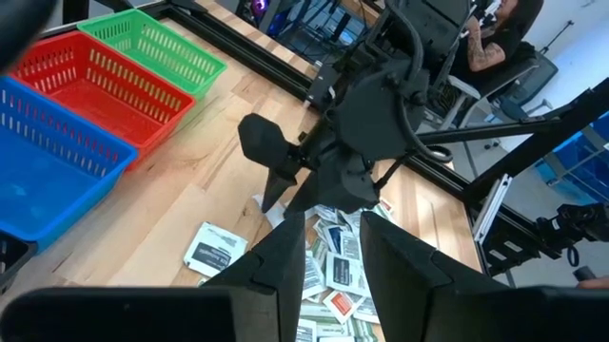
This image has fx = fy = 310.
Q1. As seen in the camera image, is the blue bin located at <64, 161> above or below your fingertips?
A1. Above.

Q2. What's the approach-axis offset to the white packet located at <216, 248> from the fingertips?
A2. 7 in.

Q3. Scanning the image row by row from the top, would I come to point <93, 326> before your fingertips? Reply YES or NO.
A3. NO.

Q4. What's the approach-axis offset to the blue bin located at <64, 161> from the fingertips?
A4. 7 in.

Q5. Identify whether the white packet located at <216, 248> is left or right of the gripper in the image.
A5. Left.

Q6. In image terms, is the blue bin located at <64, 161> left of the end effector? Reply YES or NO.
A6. YES.

